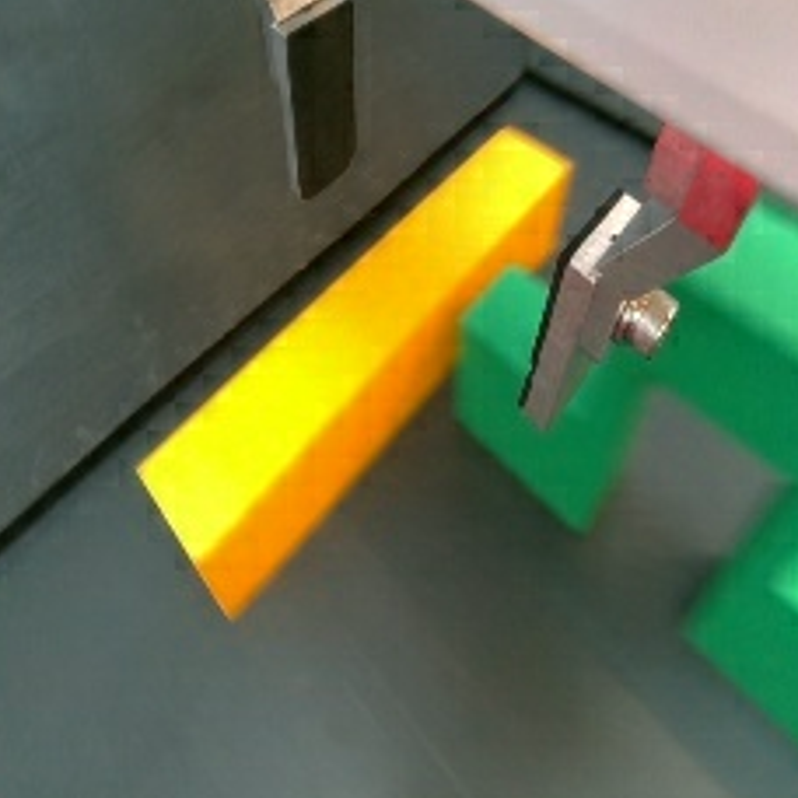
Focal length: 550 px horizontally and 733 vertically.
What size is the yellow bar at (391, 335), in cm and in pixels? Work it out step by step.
Physical size ≈ 19.7 cm
Opposite edges: (183, 544), (565, 162)
Size in the image = √((565 - 183)² + (544 - 162)²) = 540 px
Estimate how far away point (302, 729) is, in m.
0.175
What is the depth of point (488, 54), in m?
0.323
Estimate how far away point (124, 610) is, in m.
0.197
